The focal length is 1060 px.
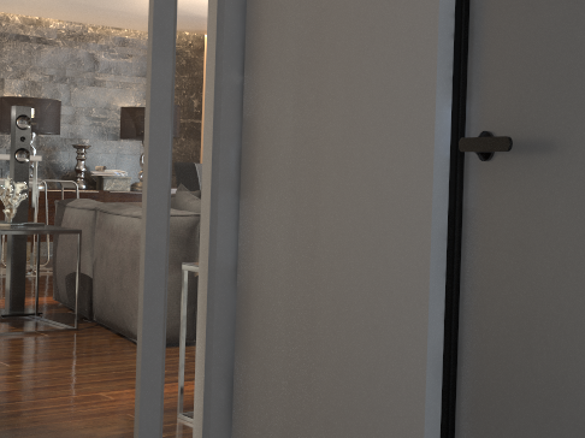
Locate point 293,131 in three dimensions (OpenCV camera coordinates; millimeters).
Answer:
(4, -226, 2766)

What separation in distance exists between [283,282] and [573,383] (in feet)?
3.77

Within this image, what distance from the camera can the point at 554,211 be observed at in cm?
184

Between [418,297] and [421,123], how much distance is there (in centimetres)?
36

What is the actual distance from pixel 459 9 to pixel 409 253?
0.51 m

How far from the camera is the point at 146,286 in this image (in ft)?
9.79

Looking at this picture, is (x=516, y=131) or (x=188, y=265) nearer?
(x=516, y=131)

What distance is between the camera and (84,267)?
21.5 feet

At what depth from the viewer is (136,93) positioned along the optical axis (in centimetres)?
1257

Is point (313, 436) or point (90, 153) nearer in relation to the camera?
point (313, 436)

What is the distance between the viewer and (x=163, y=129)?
2986 millimetres

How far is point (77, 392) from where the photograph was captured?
4.45 m

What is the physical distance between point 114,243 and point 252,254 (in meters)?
3.01

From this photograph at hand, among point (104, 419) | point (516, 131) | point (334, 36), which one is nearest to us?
point (516, 131)

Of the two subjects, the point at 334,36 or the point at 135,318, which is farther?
the point at 135,318

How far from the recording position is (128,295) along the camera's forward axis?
5.64 meters

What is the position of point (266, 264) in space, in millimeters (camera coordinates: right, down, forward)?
(-66, 121, 2917)

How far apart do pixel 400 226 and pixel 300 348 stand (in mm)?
594

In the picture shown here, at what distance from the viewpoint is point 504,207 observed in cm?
198

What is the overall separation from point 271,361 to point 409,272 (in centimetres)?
78

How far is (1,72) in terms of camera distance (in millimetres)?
11724

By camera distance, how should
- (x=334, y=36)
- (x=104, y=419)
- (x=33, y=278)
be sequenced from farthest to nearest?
(x=33, y=278) > (x=104, y=419) > (x=334, y=36)

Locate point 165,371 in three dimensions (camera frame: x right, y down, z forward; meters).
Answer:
(-0.34, 0.42, 3.04)
